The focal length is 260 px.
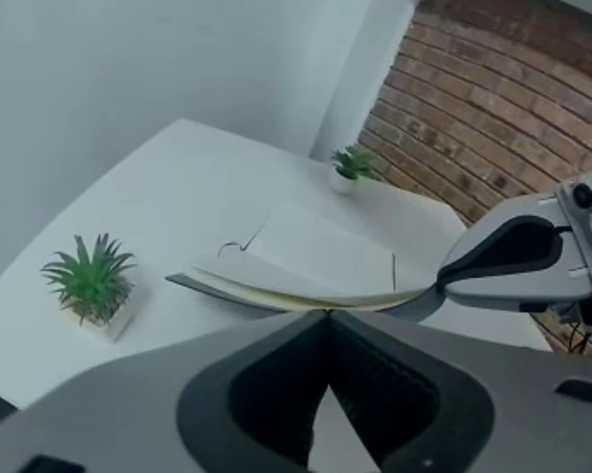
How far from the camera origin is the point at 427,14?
57.8 centimetres

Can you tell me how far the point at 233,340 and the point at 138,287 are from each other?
0.755 ft

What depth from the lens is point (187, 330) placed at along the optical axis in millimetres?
251

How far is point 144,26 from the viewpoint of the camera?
0.439 metres

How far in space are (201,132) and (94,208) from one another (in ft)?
1.062

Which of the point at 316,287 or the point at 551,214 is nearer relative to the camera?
the point at 551,214

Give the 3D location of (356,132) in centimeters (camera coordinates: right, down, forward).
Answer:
(22.6, -39.4, 91.1)

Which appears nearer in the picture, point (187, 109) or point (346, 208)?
point (346, 208)

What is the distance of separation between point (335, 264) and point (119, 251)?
0.275m

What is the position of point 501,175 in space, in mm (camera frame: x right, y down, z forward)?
(575, -151, 581)

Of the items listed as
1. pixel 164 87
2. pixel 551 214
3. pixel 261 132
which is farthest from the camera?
pixel 261 132

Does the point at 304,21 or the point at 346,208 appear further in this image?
the point at 304,21

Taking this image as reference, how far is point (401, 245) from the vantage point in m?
0.467

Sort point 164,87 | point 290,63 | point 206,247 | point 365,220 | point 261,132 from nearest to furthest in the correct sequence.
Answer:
point 206,247
point 365,220
point 164,87
point 290,63
point 261,132

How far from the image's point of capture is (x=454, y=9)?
1.676 feet

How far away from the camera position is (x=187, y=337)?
245 millimetres

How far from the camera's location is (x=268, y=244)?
0.359 meters

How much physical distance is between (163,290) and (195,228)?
10.4 cm

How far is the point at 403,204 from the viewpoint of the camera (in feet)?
2.005

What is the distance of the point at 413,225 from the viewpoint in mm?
545

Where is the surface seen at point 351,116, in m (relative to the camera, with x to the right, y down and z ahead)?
(0.191, -0.424, 0.840)

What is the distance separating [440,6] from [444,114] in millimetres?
374

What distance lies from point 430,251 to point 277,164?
0.371 m
